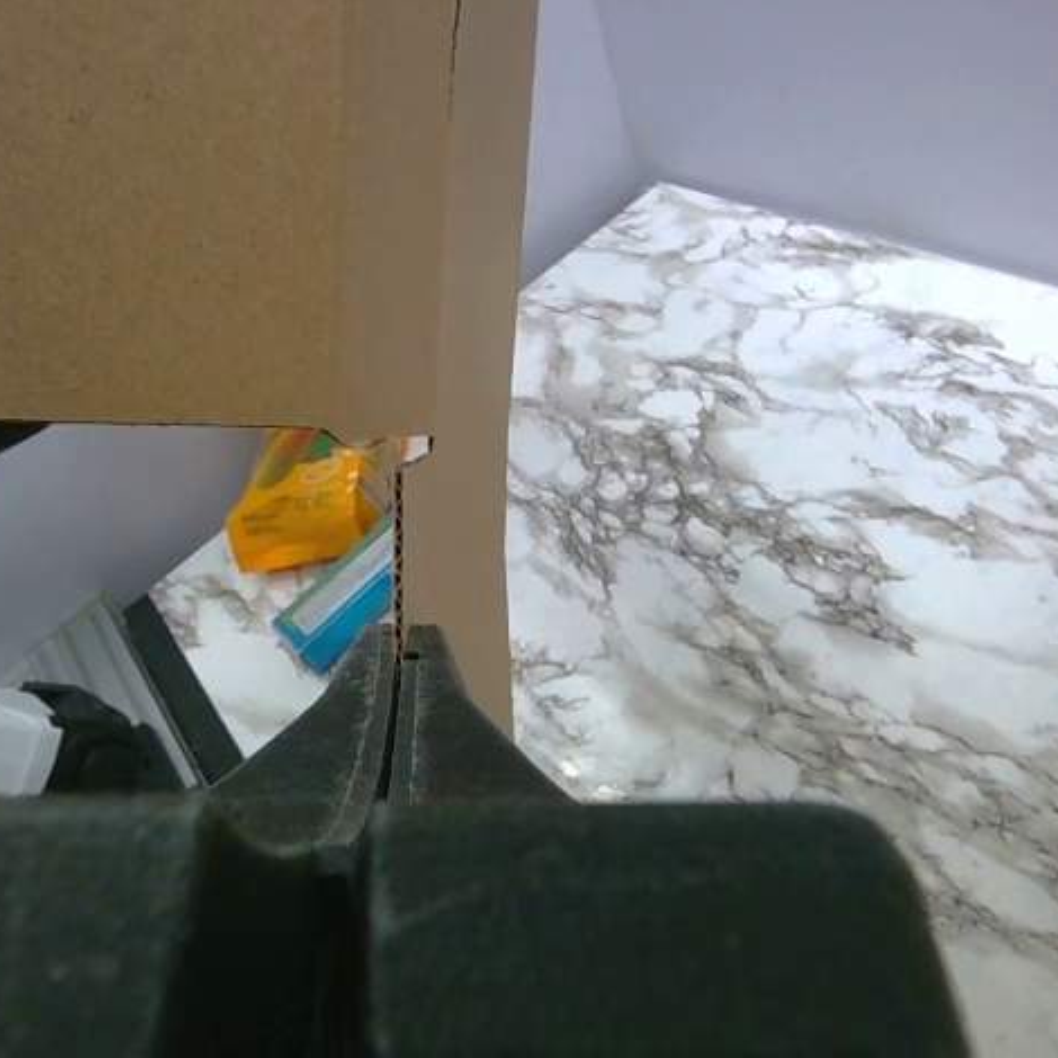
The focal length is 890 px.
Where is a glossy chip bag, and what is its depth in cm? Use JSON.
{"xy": [314, 496], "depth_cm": 75.1}
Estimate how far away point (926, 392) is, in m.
0.660
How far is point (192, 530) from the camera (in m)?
0.903
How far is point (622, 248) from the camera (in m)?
0.927
